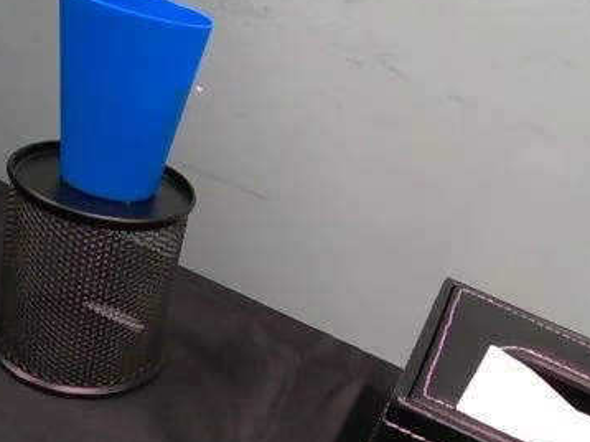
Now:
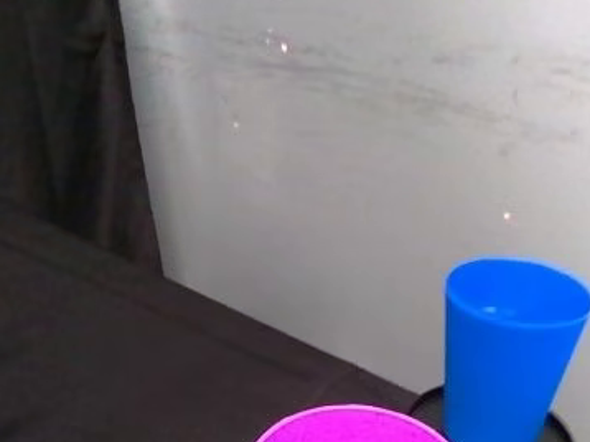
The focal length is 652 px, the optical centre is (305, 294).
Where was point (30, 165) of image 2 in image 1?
out of view
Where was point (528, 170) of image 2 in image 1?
[221, 43]
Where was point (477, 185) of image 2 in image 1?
hidden
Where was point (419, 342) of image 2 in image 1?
hidden
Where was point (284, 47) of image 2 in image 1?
out of view
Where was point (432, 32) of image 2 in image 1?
out of view
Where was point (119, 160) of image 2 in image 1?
out of view
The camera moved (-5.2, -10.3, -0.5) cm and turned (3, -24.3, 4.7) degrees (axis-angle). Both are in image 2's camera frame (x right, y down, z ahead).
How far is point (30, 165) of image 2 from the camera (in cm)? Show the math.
Match in image 1: out of view, so can't triangulate
Depth by eye ≈ 84.8 cm
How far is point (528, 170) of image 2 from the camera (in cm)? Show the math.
Match in image 1: (221, 43)
Lens distortion: small
Without the rotation = (221, 43) rotated by (-3, 24.3, -4.7) degrees = (483, 71)
Parallax in y = 71 - 170 = -99 px
Pixels from centre = 71 - 294 = -223 px
Depth = (focal length · move down - pixels from centre · move ahead) / parallax = (652 · (-10.3) - (-223) · (-0.5)) / (-99) = (-6715.6 - 111.5) / (-99) = -6827.1 / (-99) = 69.0 cm
